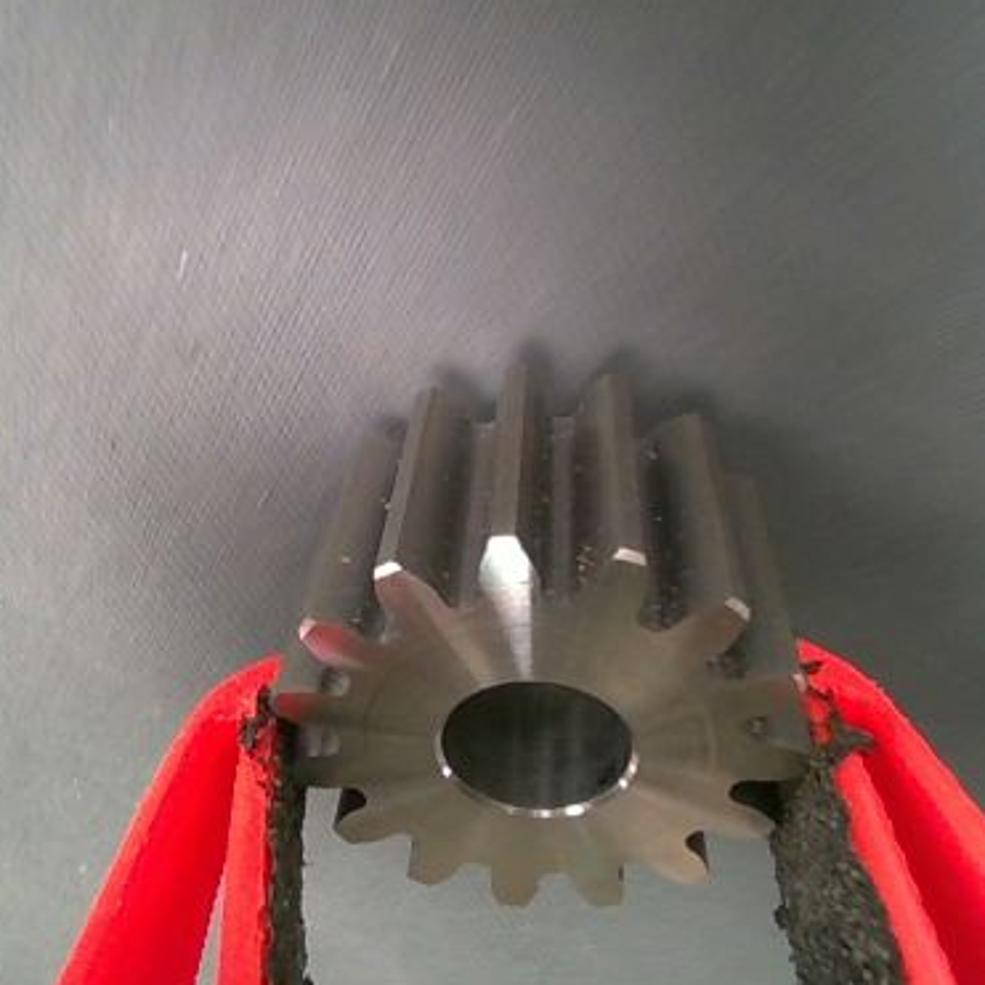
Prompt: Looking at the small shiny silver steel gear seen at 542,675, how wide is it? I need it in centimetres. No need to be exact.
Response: Approx. 4 cm.

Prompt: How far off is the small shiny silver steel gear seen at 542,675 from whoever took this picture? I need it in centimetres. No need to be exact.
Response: Approx. 8 cm.

